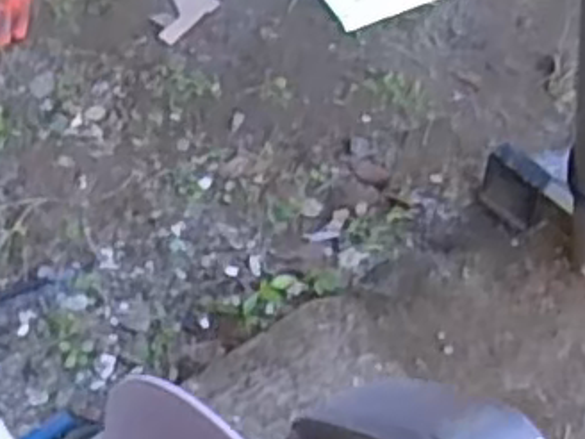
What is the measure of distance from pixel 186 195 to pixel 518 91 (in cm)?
39.3

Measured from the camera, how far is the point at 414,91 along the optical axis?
3.852 ft

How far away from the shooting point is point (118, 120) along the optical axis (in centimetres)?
113.9

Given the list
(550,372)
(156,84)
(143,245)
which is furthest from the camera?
(156,84)

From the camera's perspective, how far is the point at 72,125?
3.710 ft

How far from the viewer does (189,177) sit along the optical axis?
1.097 meters

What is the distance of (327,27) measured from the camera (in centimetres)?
122.2

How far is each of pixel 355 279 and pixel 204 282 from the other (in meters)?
0.149

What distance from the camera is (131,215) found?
3.485ft

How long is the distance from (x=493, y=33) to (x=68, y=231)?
0.546 meters

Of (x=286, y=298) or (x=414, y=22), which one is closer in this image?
(x=286, y=298)

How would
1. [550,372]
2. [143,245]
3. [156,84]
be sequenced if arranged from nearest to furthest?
[550,372], [143,245], [156,84]

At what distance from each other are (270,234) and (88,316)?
19.9cm

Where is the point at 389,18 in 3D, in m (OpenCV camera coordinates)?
(0.115, -0.238, 1.233)

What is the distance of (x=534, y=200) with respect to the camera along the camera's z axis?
40.65 inches

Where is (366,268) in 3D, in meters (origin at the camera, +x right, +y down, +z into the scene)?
(0.073, 0.048, 1.023)

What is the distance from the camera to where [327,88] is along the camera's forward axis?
3.849ft

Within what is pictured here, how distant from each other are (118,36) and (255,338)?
1.429 feet

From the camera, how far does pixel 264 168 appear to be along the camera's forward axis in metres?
1.106

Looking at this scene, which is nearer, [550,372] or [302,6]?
[550,372]

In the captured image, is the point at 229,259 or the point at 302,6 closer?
the point at 229,259

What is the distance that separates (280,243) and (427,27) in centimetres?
35.2

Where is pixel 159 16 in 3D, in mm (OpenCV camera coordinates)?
(-157, -239, 1229)
